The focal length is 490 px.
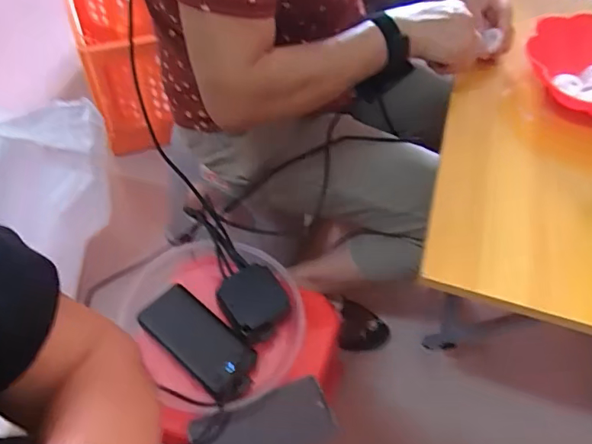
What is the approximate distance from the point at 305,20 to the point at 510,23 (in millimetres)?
291

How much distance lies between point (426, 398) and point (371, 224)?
46.0 cm

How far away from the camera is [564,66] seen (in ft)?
2.147

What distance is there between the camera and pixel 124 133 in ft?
3.501

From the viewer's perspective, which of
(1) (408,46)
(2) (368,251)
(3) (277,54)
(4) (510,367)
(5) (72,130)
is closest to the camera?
(3) (277,54)

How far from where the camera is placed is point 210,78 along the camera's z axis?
48.8cm

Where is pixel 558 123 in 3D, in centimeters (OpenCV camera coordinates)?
(31.9, -12.0, 59.7)

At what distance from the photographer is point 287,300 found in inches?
24.94

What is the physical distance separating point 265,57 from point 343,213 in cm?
28.4

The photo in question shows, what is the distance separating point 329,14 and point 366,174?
0.205m

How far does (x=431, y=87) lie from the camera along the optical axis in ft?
2.544

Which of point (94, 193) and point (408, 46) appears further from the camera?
point (94, 193)

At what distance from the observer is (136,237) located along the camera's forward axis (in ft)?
3.612

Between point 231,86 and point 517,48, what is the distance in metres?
0.421

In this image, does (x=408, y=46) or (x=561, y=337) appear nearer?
(x=408, y=46)

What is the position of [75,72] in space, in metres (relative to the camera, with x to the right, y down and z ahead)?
(-0.698, -0.471, 1.554)

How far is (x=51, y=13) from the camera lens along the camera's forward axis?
1458 mm

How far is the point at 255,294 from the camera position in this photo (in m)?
0.631

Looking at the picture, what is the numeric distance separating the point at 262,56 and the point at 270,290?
0.293m

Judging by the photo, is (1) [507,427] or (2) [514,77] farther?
(1) [507,427]

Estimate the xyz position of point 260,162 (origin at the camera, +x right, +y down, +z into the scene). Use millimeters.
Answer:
(-48, -81, 670)

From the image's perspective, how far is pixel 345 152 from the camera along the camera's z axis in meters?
0.656

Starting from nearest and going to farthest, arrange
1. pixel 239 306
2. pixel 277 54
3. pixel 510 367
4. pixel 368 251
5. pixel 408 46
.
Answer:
pixel 277 54
pixel 408 46
pixel 239 306
pixel 368 251
pixel 510 367
